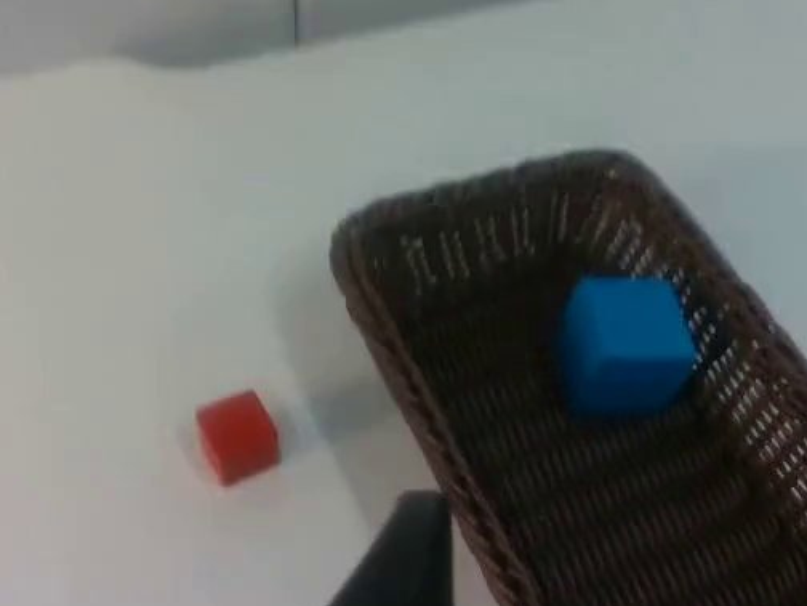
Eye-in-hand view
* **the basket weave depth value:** 47.6 cm
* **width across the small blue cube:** 6.7 cm
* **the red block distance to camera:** 45.2 cm
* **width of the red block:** 3.3 cm
